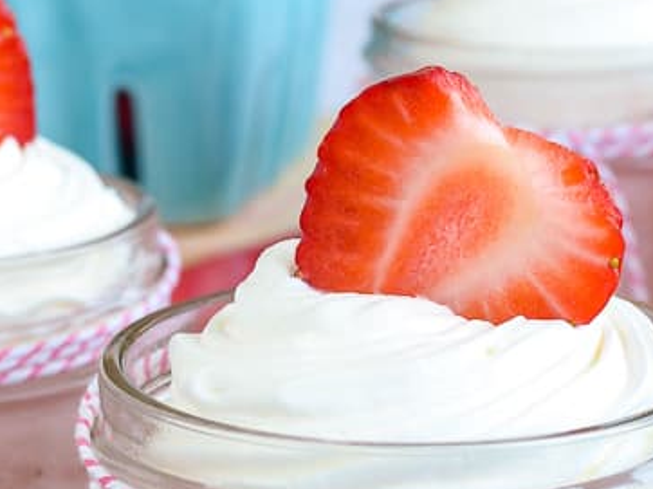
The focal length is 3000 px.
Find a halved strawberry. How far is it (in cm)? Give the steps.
Location: (457, 210)
Edge pixels: (316, 163), (619, 260)
Apparent size = sqrt((619 - 316)^2 + (260 - 163)^2) = 318 px
True size ≈ 3.7 cm
Distance = focal length * true size / apparent size = 3000 * 3.7 / 318 = 34.9 cm
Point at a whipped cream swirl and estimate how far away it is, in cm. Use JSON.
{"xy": [415, 415], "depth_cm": 32.7}
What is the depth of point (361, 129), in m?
0.344
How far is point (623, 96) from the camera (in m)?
0.456
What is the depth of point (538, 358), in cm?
33.5
